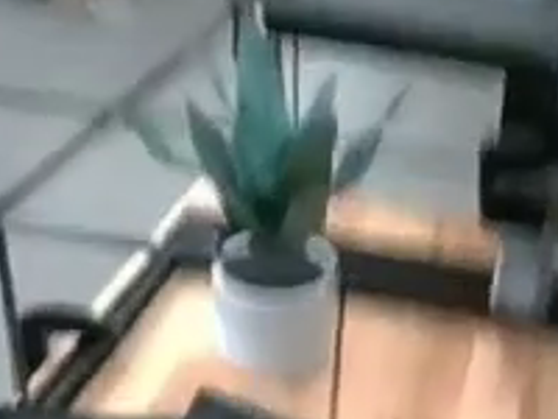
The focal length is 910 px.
Guess how far the spot at (126, 107) is from the lens.
A: 3.12m
B: 4.59m
C: 2.12m
Answer:
A: 3.12m
Guess how far the spot at (23, 79) is from the lens.
A: 3.31m
B: 0.91m
C: 1.40m
D: 2.16m
Answer:
A: 3.31m
Guess how far the spot at (101, 18) is from the lens.
A: 2.44m
B: 1.53m
C: 3.90m
Answer:
C: 3.90m
Guess how far the spot at (467, 367) is from the lens.
A: 0.69m
B: 2.17m
C: 1.22m
D: 0.39m
Answer:
A: 0.69m
